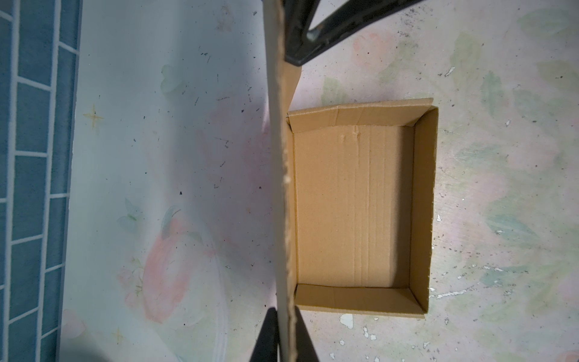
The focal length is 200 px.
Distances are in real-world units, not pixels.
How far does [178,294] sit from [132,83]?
29.9cm

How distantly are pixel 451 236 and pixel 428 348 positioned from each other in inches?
5.46

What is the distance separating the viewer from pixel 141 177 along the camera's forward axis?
0.305m

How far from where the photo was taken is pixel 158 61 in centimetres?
28.0

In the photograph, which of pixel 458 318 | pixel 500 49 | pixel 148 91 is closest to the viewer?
pixel 500 49

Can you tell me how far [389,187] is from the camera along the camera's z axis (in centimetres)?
24.0

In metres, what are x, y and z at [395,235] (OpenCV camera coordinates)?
(0.138, 0.043, 0.244)

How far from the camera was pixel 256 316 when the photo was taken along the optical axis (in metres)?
0.296

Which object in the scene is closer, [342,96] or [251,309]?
[342,96]

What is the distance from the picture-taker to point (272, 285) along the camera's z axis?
0.286 m

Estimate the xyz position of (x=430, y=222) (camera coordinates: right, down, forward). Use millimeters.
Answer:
(155, 25, 211)

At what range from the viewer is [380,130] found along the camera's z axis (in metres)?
0.235

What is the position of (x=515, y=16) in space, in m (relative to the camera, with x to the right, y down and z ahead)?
(0.236, -0.172, 0.207)

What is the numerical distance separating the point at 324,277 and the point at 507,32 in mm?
315

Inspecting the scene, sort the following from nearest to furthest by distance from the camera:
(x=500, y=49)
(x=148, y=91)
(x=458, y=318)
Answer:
(x=500, y=49)
(x=458, y=318)
(x=148, y=91)

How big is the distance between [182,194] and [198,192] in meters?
0.026

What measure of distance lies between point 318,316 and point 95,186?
0.386 meters

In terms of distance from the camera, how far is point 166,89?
0.927 ft

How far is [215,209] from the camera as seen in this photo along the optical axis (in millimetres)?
289

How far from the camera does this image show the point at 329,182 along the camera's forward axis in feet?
0.817

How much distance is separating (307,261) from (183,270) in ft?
0.626

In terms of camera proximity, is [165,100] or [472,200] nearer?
[472,200]

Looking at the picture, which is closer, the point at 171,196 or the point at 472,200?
the point at 472,200
